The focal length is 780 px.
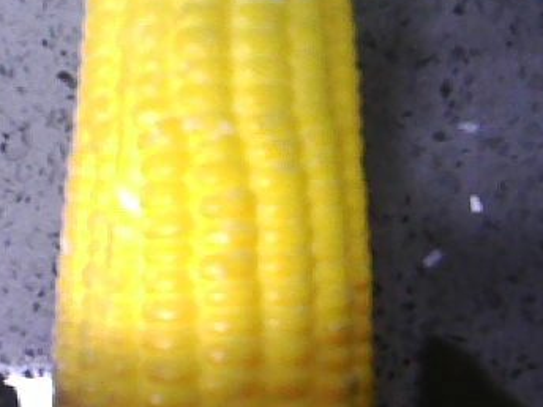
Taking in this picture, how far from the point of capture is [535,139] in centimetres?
14.7

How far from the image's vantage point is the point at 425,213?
0.482 ft

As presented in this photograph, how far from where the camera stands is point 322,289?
10.9cm

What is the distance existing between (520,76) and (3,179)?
3.95 inches

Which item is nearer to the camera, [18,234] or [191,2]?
[191,2]

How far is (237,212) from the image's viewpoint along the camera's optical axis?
0.344 feet

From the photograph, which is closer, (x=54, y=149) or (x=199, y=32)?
(x=199, y=32)

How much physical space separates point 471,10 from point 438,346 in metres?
0.062

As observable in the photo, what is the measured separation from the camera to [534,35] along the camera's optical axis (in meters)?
0.147

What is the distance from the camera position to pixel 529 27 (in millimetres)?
147

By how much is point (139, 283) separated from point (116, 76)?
0.030 meters

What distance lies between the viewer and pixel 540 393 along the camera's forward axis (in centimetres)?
14.5

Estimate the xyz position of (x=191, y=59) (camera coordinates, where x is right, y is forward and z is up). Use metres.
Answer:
(-0.011, 0.108, 0.020)

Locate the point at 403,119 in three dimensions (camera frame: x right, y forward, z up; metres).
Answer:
(0.024, 0.148, 0.016)

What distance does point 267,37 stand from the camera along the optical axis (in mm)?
110

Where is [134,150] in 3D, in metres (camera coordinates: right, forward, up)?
(-0.019, 0.108, 0.007)

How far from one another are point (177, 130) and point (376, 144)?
2.08 inches

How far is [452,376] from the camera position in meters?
0.108

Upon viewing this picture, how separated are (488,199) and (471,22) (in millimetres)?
33

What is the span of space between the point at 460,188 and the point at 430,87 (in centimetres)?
2.0

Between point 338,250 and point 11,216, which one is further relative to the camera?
point 11,216
